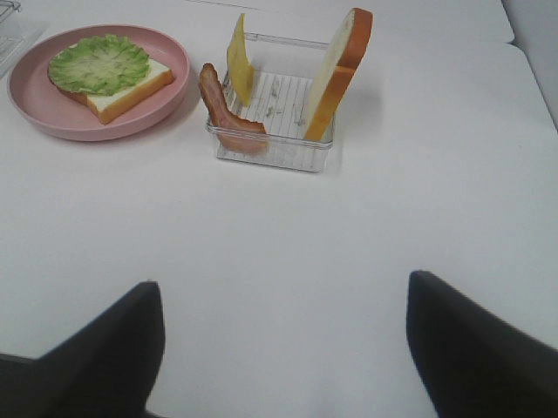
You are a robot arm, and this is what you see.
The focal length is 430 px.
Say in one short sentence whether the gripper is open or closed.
The gripper is open.
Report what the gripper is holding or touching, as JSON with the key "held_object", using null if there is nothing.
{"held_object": null}
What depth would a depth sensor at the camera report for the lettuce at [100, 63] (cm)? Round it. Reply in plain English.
From the viewpoint of this photo, the lettuce at [100, 63] is 53 cm away.
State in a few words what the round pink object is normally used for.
Serving or holding food
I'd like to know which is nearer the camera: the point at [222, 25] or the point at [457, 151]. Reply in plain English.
In this photo, of the point at [222, 25] and the point at [457, 151], the one closer to the camera is the point at [457, 151].
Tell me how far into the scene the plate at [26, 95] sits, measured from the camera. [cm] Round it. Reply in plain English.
The camera is separated from the plate at [26, 95] by 51 cm.
